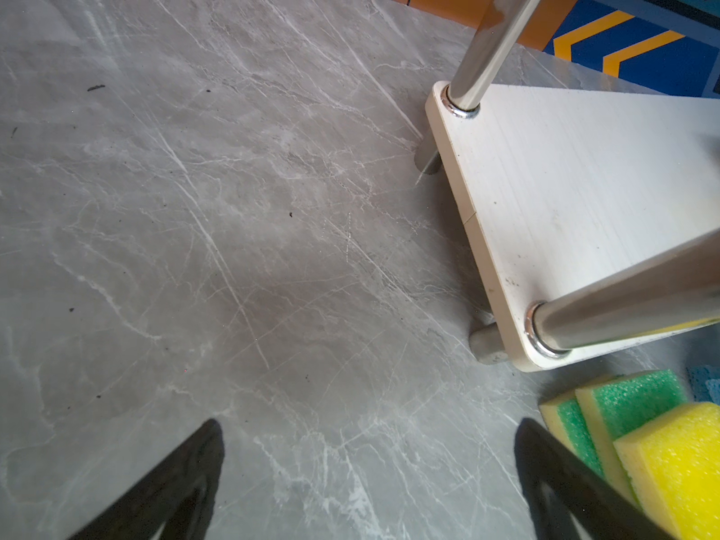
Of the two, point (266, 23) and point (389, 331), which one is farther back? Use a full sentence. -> Checking point (266, 23) against point (389, 331), the farther from the camera turns out to be point (266, 23).
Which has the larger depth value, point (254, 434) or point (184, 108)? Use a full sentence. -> For point (254, 434) versus point (184, 108), the deeper object is point (184, 108).
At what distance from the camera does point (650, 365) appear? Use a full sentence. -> As far as I can tell, point (650, 365) is 251 mm from the camera.
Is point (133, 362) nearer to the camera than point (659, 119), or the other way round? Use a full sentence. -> The nearer to the camera, of point (659, 119) and point (133, 362), is point (133, 362).
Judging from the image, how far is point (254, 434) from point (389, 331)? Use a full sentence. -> The straight-line distance between point (254, 434) and point (389, 331) is 102 mm.
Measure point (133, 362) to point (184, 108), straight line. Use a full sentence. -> The Euclidean distance from point (133, 362) to point (184, 108) measures 185 mm.
